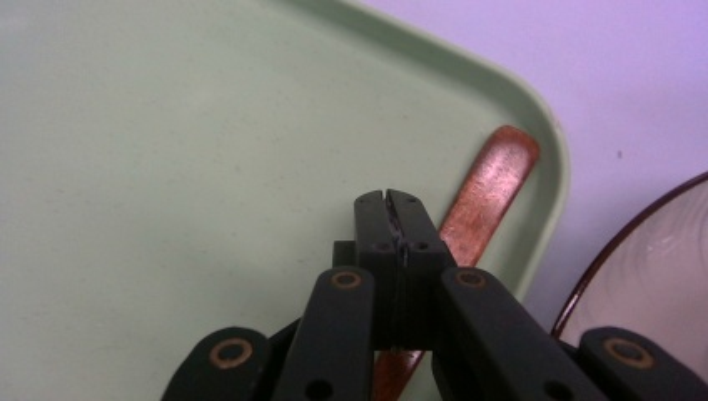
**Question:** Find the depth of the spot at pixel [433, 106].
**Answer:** 125 mm

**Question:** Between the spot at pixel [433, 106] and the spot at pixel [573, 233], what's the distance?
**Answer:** 62 mm

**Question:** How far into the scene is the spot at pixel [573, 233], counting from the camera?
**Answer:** 117 mm

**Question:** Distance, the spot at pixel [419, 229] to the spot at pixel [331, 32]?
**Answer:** 88 mm

